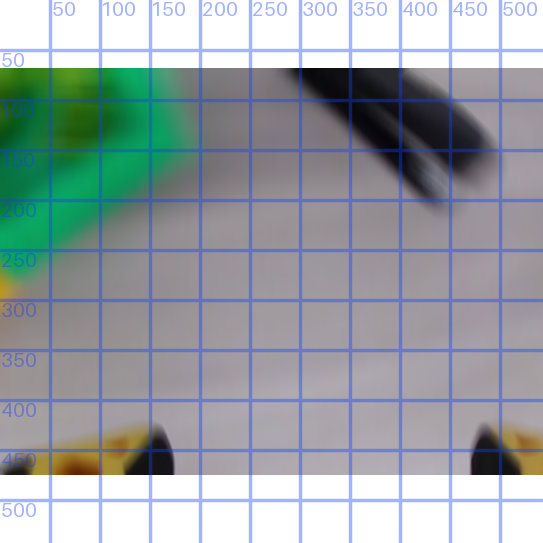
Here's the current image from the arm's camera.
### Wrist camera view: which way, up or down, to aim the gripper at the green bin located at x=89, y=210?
up

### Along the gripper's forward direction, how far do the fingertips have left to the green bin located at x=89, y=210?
12.6 cm

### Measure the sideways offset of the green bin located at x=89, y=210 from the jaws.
left: 11.3 cm

